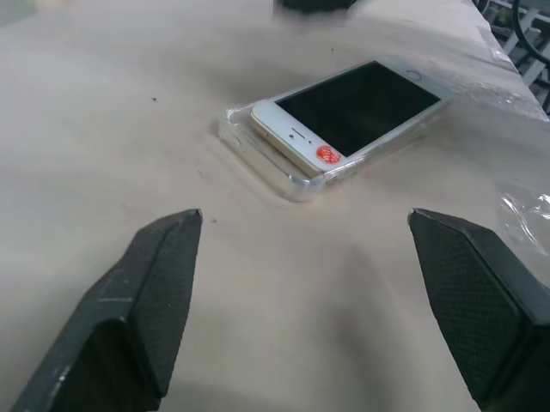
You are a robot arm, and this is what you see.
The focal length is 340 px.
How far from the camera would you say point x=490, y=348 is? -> 2.5 inches
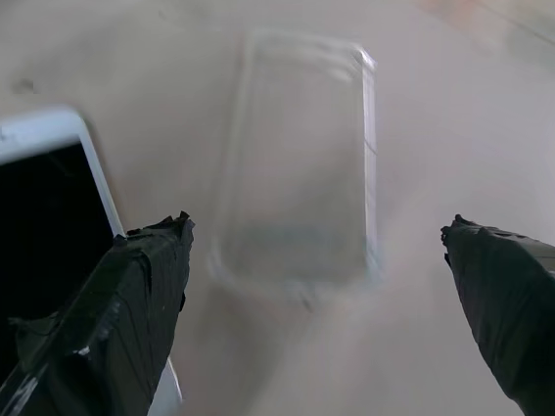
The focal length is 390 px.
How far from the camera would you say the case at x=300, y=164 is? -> 5.8 inches
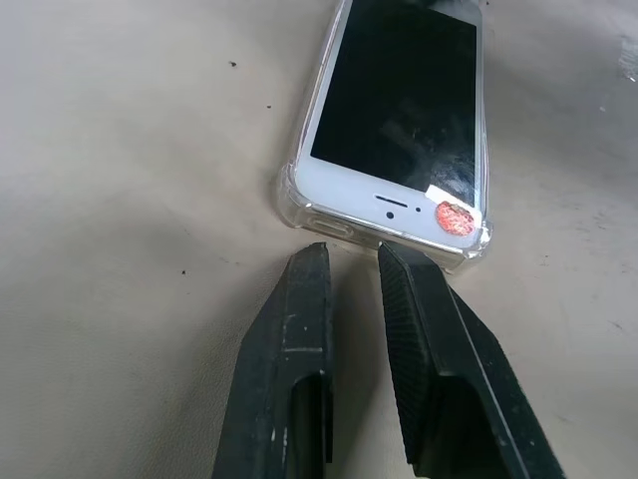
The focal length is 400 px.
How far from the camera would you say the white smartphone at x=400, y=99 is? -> 4.8 inches
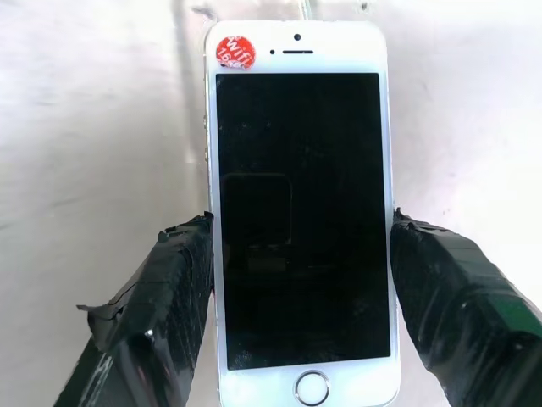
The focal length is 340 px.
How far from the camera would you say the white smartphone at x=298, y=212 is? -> 3.7 inches
